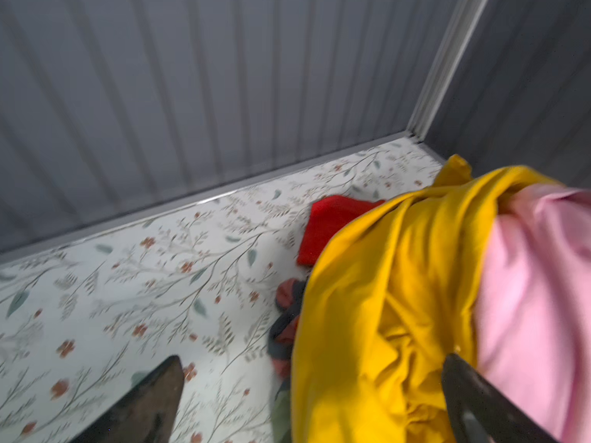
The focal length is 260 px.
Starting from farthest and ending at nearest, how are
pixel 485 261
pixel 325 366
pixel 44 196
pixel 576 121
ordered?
pixel 576 121 → pixel 44 196 → pixel 325 366 → pixel 485 261

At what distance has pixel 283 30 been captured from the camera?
384mm

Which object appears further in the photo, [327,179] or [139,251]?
[327,179]

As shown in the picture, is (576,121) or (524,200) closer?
(524,200)

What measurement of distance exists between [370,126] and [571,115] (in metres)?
0.363

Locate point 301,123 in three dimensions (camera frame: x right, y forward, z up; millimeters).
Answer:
(13, 515, 182)

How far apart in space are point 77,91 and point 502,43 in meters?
0.708

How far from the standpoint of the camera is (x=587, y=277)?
5.85 inches

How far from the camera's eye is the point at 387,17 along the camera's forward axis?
45.1 cm

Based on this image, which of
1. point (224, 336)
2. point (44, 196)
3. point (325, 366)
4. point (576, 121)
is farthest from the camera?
point (576, 121)

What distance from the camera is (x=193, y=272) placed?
0.379m

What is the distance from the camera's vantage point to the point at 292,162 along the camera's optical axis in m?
0.573

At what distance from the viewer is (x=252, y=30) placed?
1.200 ft

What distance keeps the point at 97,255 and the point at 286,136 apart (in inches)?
14.07

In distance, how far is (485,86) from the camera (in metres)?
0.533

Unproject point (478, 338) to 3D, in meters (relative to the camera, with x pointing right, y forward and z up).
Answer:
(0.123, 0.166, -0.073)

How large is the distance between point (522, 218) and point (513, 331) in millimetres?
81

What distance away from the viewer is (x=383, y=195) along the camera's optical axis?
0.506m

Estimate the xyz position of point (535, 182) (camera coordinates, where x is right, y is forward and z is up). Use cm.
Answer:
(20.8, 21.2, 3.2)

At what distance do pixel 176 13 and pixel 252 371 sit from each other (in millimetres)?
404

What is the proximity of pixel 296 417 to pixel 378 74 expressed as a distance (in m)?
0.564

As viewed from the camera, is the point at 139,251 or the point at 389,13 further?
the point at 389,13

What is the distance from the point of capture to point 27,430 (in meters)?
0.266
